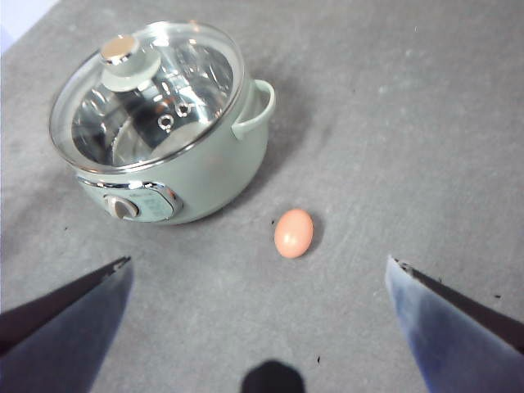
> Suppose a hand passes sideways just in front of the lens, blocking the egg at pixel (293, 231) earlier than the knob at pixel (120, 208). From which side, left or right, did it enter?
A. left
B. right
B
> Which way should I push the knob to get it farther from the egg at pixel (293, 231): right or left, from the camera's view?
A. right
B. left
B
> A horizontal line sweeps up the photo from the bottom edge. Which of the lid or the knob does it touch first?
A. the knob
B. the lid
A
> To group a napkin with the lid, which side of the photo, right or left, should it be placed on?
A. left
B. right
A
